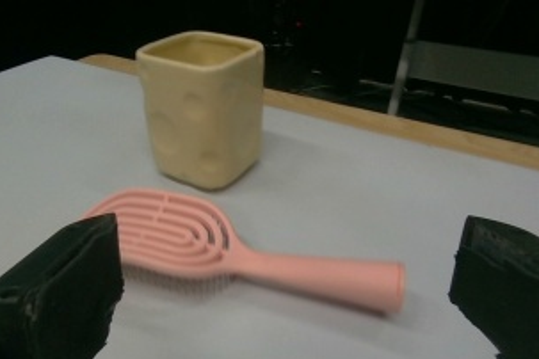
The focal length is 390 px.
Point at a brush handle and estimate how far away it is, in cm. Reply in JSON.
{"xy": [362, 283], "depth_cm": 22.4}
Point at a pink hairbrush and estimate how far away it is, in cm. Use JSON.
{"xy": [180, 242], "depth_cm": 24.9}
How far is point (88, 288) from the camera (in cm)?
7.5
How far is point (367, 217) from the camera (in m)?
0.316
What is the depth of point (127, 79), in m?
0.559
